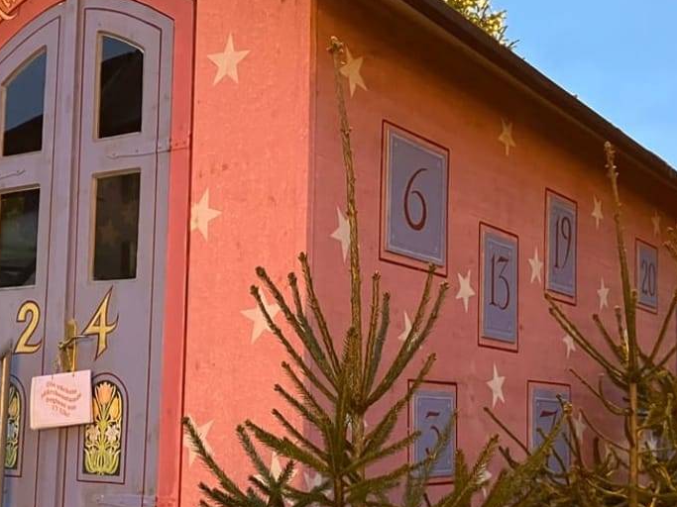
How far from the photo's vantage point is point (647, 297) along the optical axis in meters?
9.50

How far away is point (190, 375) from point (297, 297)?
1.62 m

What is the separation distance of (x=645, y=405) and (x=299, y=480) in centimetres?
201

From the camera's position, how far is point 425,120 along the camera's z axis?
224 inches

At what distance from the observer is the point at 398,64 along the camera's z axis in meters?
5.43

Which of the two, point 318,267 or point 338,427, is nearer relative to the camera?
point 338,427

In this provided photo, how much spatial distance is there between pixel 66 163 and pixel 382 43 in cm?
168

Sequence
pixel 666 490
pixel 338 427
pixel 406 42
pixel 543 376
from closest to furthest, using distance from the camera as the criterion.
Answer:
pixel 338 427 < pixel 666 490 < pixel 406 42 < pixel 543 376

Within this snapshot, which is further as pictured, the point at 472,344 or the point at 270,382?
the point at 472,344

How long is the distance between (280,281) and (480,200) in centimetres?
185

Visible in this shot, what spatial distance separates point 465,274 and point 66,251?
6.88 feet

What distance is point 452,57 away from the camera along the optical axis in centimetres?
583

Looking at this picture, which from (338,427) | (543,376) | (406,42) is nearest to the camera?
(338,427)

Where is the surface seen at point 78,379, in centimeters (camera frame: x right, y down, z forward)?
(-123, 60, 523)

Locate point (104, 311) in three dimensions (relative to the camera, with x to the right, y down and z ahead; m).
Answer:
(-1.11, 0.28, 5.26)

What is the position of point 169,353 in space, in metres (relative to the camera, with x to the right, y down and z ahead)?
(-0.77, 0.45, 5.03)

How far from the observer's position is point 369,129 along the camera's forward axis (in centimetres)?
517

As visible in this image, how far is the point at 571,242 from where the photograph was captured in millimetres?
7514

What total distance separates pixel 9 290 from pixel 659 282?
606 centimetres

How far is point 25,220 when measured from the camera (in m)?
5.71

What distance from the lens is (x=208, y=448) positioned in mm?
4867

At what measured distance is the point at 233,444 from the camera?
4786mm
